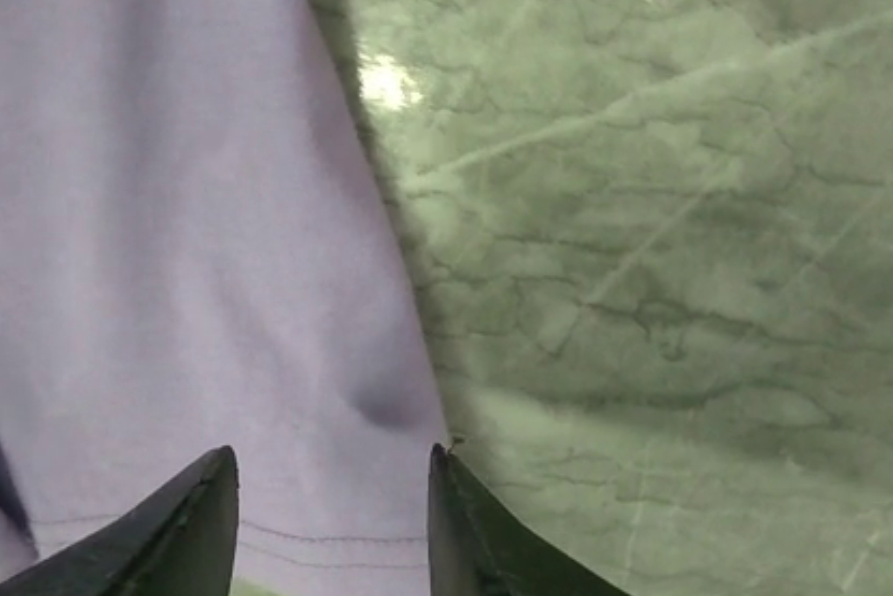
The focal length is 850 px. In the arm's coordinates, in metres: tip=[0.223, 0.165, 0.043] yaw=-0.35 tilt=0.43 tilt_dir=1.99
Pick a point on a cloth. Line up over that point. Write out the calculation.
Cloth: pixel (24, 229)
Going straight down, the gripper lands at: (377, 386)
Gap right in the image ≈ -0.081 m
Gap up in the image ≈ 0.024 m
Image right, in the arm's axes = (cos(yaw), sin(yaw)) = (cos(-0.35), sin(-0.35)) = (0.939, -0.343)
Image up, in the arm's axes = (-sin(yaw), cos(yaw)) = (0.343, 0.939)
Move = gap right × image right + gap up × image up = -0.081 × (0.939, -0.343) + 0.024 × (0.343, 0.939) = (-0.068, 0.050) m
New position = tip + move = (0.223, 0.165) + (-0.068, 0.050) = (0.155, 0.215) m
Length of the move = √((-0.068)² + 0.050²) = 0.084 m
Lined up to begin with (within 0.02 m)? 0.084 ≥ 0.02, so no
